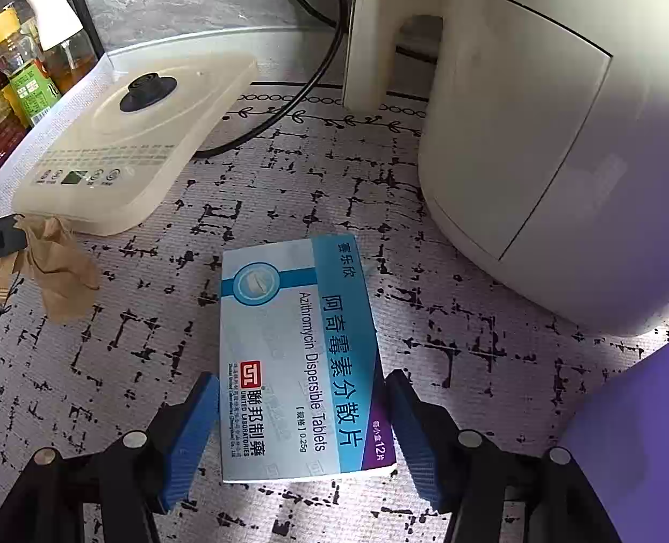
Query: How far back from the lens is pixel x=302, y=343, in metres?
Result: about 0.125 m
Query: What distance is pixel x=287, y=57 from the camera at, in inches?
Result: about 10.5 in
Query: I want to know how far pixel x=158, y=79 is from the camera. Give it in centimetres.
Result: about 22.2 cm
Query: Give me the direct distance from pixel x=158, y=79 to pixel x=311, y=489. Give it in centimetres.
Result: about 31.5 cm
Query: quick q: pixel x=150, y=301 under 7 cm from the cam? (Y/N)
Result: N
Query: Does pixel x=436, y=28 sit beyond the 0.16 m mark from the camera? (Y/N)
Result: Y
